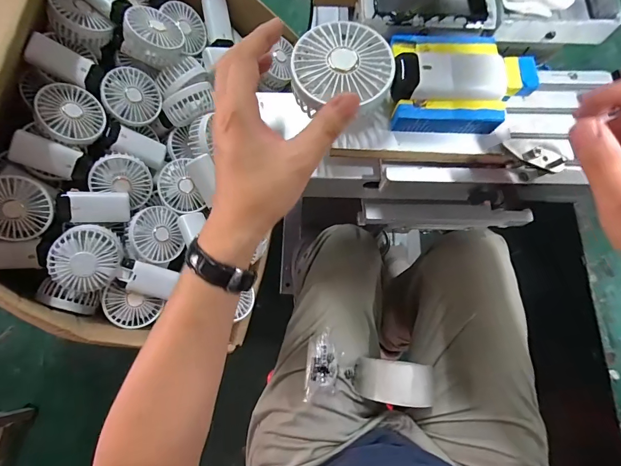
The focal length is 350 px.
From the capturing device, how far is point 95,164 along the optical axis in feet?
1.63

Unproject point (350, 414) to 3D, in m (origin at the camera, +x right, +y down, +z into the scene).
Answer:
(0.052, 0.243, 0.473)

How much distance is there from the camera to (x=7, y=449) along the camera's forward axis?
899mm

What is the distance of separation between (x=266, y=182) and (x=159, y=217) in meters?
0.35

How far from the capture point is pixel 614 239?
0.877 feet

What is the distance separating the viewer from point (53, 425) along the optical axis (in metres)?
1.05

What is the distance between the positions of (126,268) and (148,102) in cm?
27.6

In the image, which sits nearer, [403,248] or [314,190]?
[314,190]

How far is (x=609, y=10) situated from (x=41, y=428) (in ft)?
4.96

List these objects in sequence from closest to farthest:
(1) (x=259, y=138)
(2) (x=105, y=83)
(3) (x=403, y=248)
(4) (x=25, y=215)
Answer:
(1) (x=259, y=138)
(4) (x=25, y=215)
(2) (x=105, y=83)
(3) (x=403, y=248)

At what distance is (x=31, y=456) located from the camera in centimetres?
97.3

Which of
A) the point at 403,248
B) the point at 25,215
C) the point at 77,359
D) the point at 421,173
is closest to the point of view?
the point at 421,173

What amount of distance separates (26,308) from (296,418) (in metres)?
0.35

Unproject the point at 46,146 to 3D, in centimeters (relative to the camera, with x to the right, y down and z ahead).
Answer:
(-37.4, -12.3, 47.0)

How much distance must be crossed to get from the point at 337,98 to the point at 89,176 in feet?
1.39

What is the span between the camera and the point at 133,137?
543mm

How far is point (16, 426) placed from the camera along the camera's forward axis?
3.021 ft

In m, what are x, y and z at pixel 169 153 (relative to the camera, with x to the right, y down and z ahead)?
(-0.246, -0.138, 0.594)

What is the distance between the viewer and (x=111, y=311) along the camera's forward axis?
0.51 m

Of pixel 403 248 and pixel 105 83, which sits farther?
pixel 403 248

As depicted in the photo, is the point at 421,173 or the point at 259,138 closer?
the point at 259,138

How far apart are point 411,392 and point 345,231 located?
9.61 inches

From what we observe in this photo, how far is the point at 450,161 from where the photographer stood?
0.34 m
